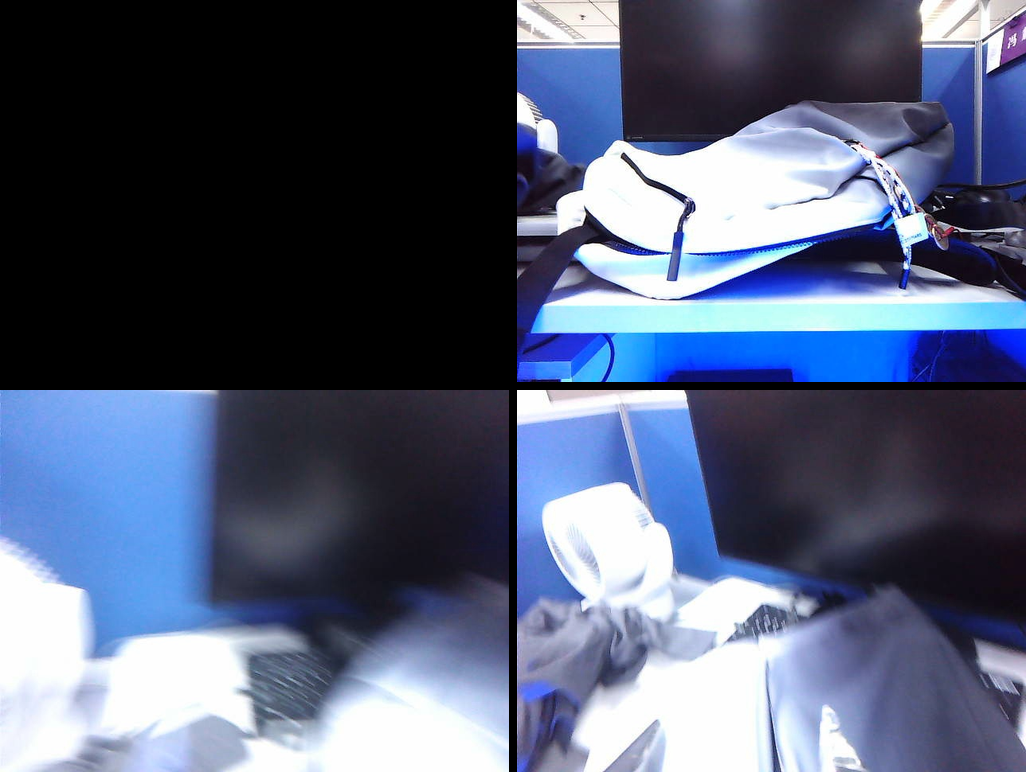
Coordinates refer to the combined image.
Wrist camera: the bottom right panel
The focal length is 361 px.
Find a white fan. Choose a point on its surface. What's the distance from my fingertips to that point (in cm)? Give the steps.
Where the fingertips would meet: at (742, 720), depth ≈ 9.6 cm
White fan: at (608, 550), depth ≈ 66.8 cm
Forward = object depth − fingertip depth = 66.8 − 9.6 = 57.2 cm
Right of the fingertips ≈ -29.9 cm
Down from the fingertips ≈ -9.1 cm
Total distance = √(forward² + right² + down²) = √(57.2² + (-29.9)² + (-9.1)²) = 65.2 cm
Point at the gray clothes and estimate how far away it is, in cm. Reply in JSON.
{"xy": [566, 652], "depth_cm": 49.6}
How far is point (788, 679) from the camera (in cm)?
39.8
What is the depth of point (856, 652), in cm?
37.8
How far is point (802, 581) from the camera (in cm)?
75.1
